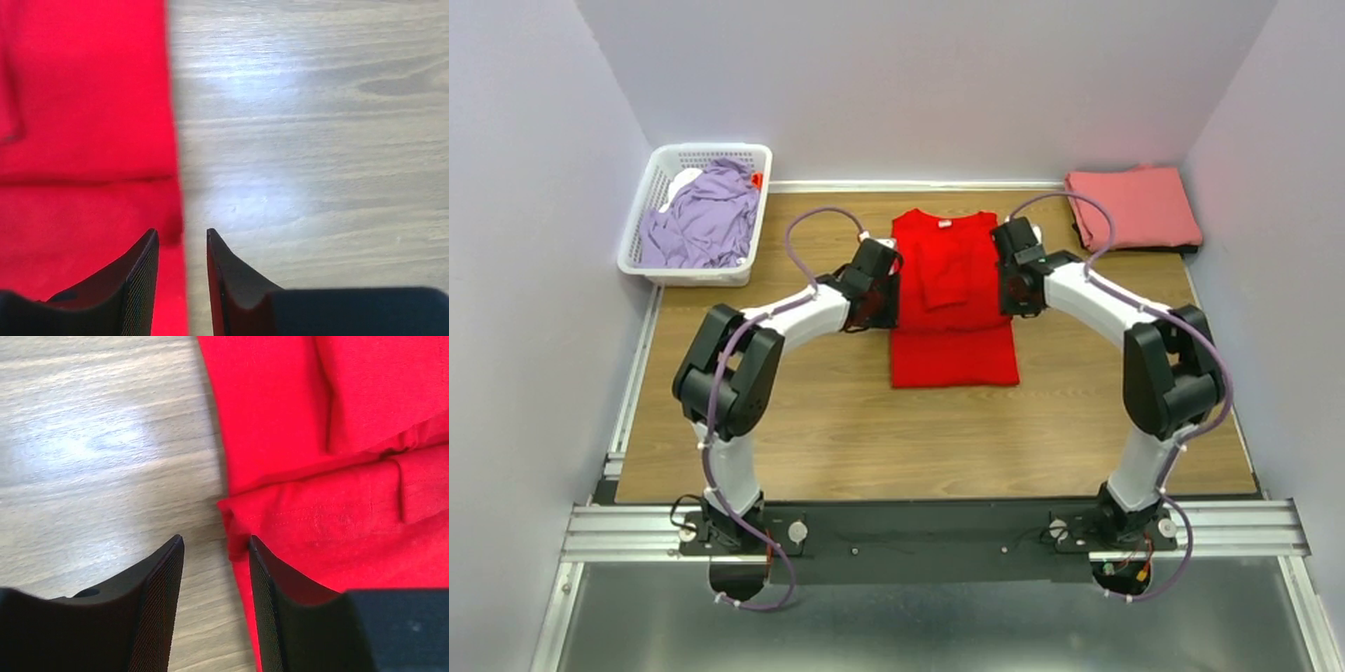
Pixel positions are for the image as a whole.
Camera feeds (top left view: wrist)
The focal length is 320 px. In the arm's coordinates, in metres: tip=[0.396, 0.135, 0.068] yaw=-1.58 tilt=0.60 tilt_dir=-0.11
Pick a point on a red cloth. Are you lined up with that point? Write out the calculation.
Red cloth: pixel (79, 104)
Where the gripper would land if lowered vertically: (179, 208)
Error right in the picture ≈ -0.052 m
Error up in the picture ≈ 0.062 m
Picture right, in the arm's axes = (cos(yaw), sin(yaw)) = (cos(-1.58), sin(-1.58)) = (-0.009, -1.000)
Picture up, in the arm's axes = (-sin(yaw), cos(yaw)) = (1.000, -0.009)
Move = error right · picture right + error up · picture up = -0.052 · (-0.009, -1.000) + 0.062 · (1.000, -0.009) = (0.062, 0.051) m
Target = tip + move = (0.396, 0.135) + (0.062, 0.051) = (0.458, 0.186) m
Length of the move = √(0.062² + 0.051²) = 0.080 m
Lined up (within 0.02 m)? 0.080 ≥ 0.02, so no
